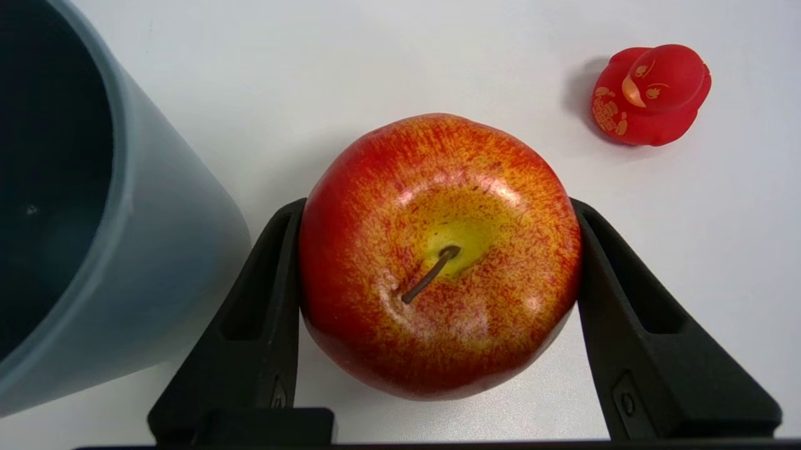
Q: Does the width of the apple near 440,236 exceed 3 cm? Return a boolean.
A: True
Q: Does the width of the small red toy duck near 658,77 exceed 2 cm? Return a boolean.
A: True
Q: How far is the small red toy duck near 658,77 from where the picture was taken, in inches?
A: 6.3
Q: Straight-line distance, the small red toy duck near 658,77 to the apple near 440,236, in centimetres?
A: 13.0
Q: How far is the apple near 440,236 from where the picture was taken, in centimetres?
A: 9.1
